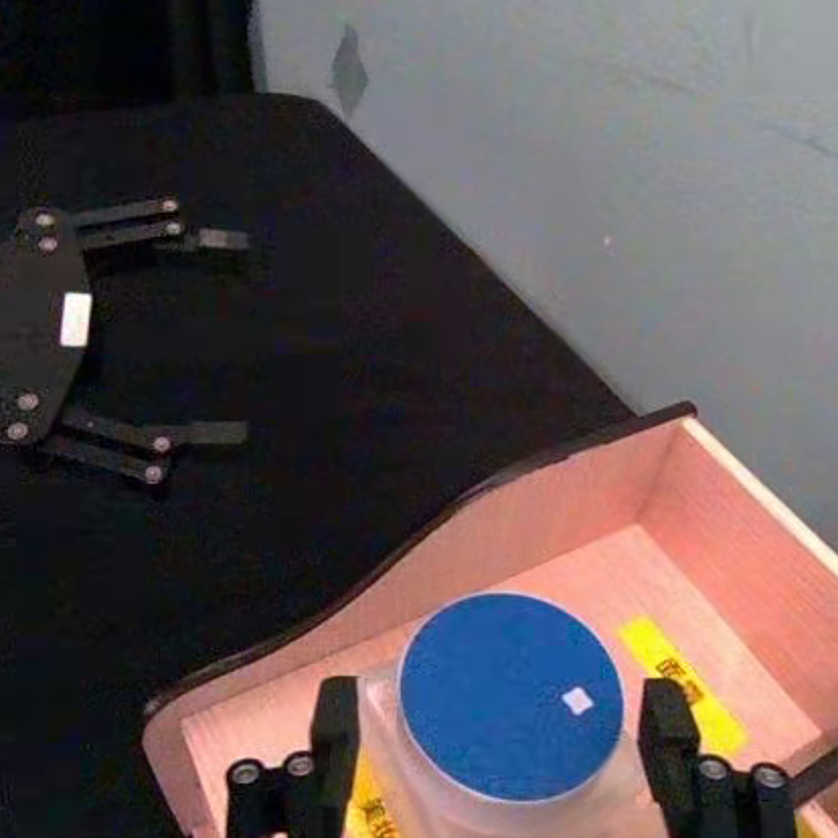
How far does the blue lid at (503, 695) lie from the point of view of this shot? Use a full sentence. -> Measured from the camera, the blue lid at (503, 695) is 7.1 inches away.
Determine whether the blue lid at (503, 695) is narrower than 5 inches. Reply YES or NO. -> YES
